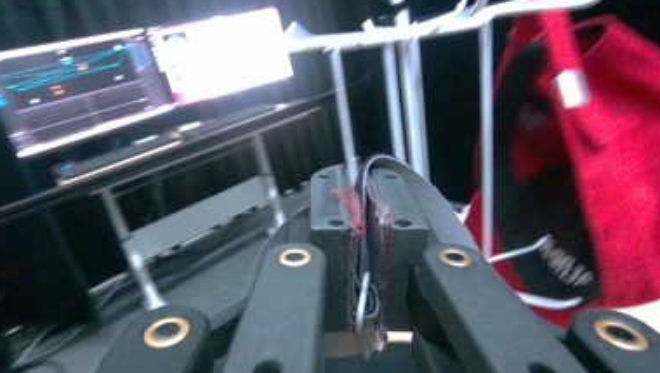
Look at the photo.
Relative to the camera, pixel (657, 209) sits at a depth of 10.6 in.
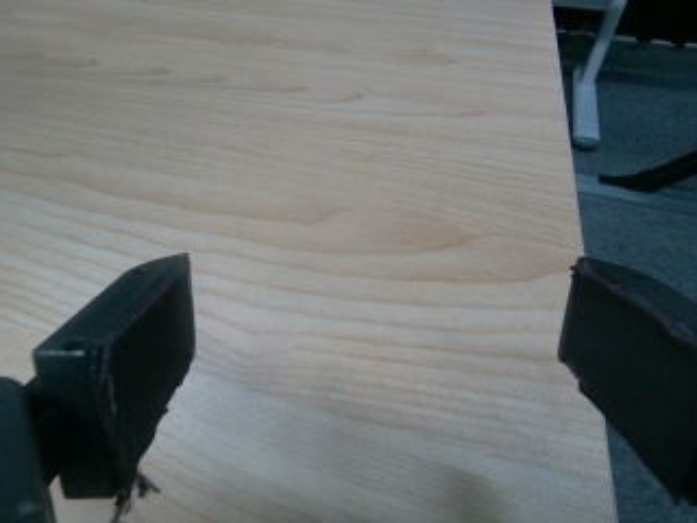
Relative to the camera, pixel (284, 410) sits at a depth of 5.1 in.
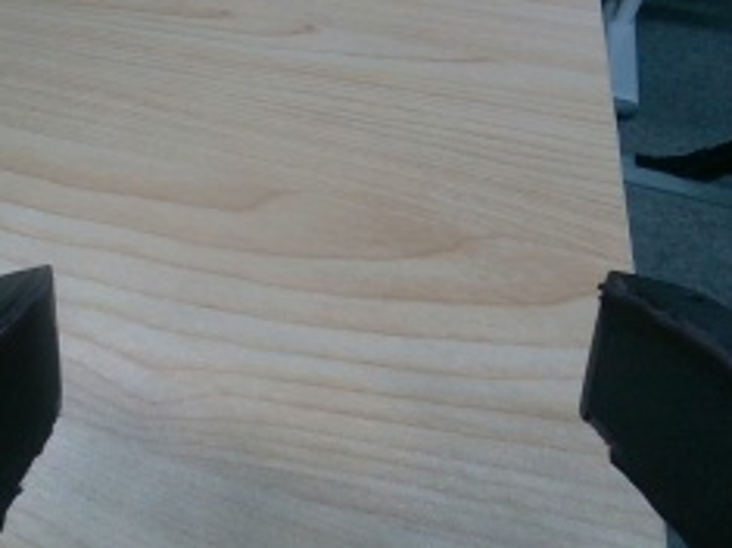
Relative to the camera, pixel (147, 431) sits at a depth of 5.1 in.
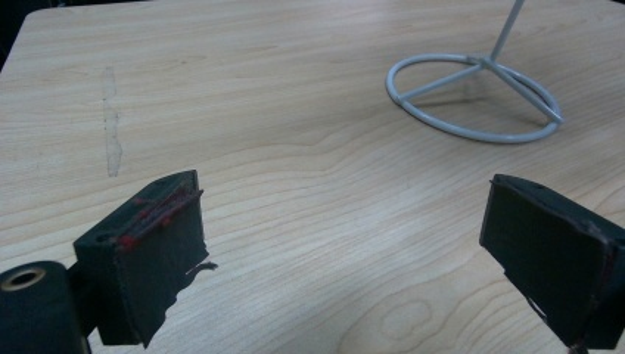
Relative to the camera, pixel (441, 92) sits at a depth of 10.7 in.
